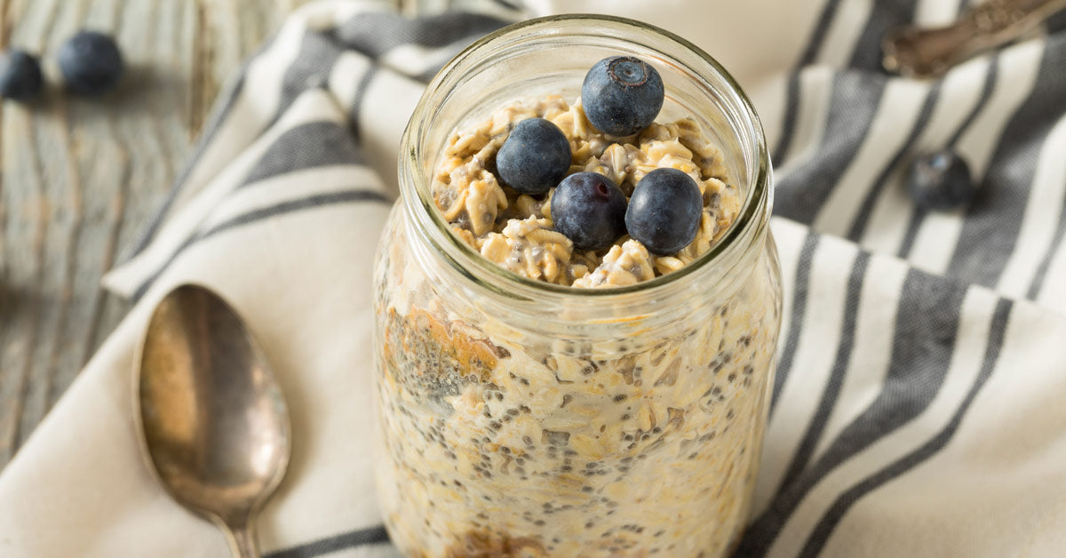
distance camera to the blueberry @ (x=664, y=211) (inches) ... 11.2
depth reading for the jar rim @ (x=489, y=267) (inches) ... 11.0
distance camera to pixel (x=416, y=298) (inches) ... 12.2
